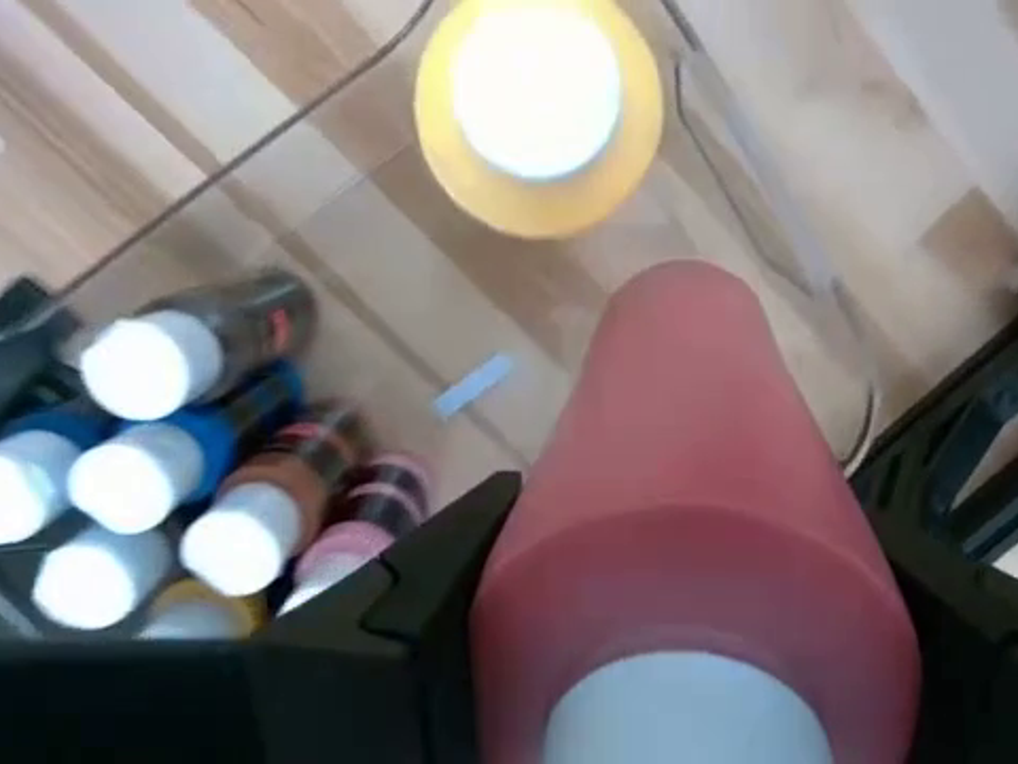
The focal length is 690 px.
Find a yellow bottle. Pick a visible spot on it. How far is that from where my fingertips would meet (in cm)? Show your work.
Where the fingertips would meet: pixel (656, 502), depth ≈ 10.9 cm
Yellow bottle: pixel (539, 109), depth ≈ 12.4 cm
Ahead = object depth − fingertip depth = 12.4 − 10.9 = 1.5 cm
Right of the fingertips ≈ -2.0 cm
Down from the fingertips ≈ -6.8 cm
Straight-line distance = √(ahead² + right² + down²) = √(1.5² + (-2.0)² + (-6.8)²) = 7.2 cm
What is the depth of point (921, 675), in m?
0.07
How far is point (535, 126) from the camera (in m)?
0.12
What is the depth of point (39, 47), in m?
0.25
